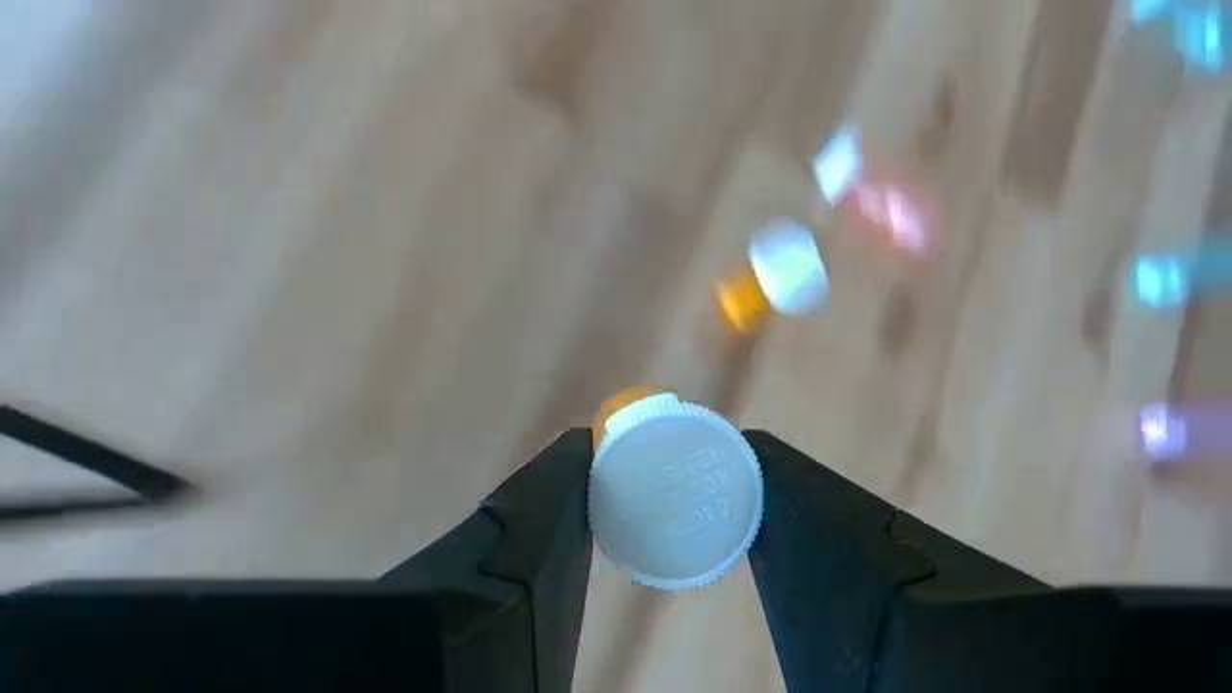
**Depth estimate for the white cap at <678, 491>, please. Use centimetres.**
9.3 cm.

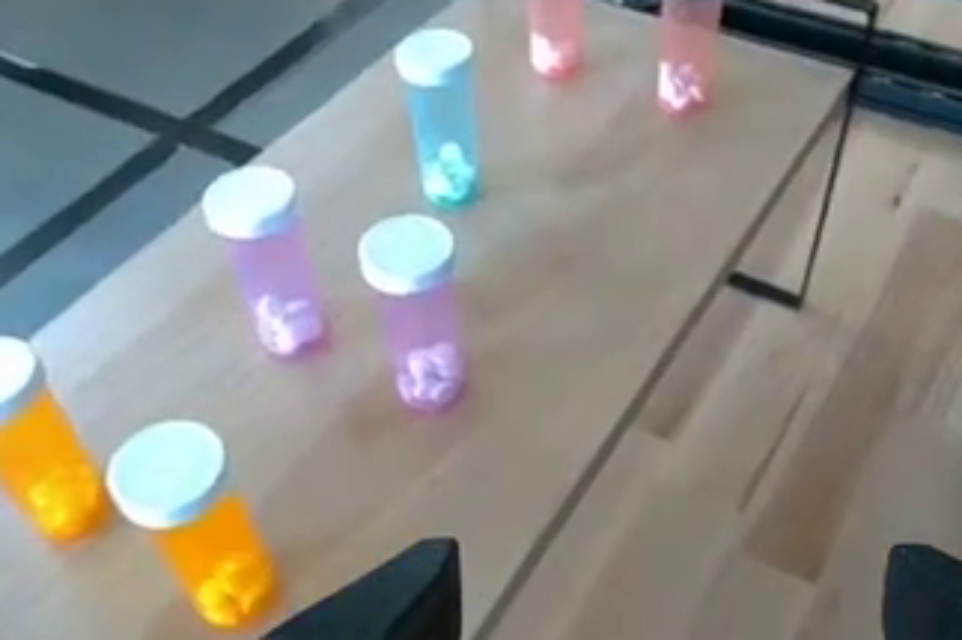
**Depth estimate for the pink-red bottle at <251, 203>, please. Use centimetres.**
28.5 cm.

